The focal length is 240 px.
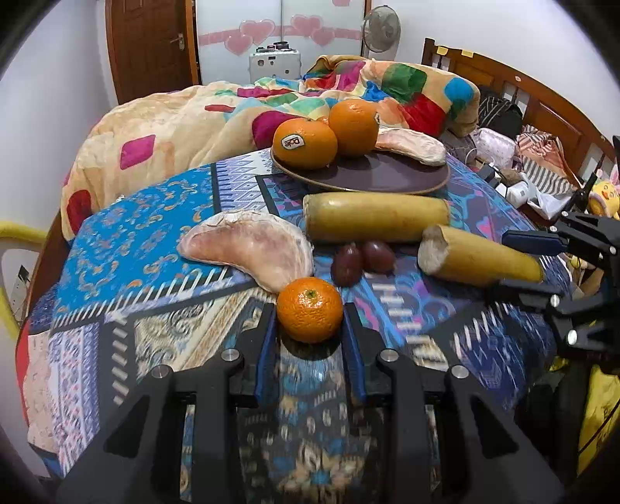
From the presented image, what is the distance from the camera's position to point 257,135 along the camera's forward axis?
15.68 inches

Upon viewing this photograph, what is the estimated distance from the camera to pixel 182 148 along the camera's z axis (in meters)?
0.393

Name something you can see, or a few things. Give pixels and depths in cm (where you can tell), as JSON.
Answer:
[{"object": "colourful patchwork blanket", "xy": [240, 113], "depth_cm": 40.1}, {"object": "small mandarin", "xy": [309, 309], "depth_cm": 10.5}, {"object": "fan", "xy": [380, 23]}, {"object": "patterned cloth", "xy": [154, 240], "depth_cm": 17.7}]

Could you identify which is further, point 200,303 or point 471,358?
point 200,303

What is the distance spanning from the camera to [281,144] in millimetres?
198

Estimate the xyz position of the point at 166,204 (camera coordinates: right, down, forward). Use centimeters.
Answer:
(-14.9, -4.6, 21.0)

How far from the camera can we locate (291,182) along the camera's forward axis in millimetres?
228

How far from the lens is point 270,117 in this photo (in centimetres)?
39.3

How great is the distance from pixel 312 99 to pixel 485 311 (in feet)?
1.931

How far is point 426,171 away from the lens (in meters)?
0.228

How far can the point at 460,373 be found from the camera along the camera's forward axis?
6.1 cm

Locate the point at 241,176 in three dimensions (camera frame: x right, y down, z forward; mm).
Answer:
(-74, -78, 237)

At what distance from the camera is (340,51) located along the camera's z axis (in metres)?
1.557

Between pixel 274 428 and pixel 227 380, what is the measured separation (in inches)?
1.99

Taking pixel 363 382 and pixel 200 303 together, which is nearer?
pixel 363 382

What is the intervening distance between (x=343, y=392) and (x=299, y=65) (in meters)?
1.810

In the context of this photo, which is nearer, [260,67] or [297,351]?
[297,351]

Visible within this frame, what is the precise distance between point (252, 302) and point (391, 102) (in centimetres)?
64.9
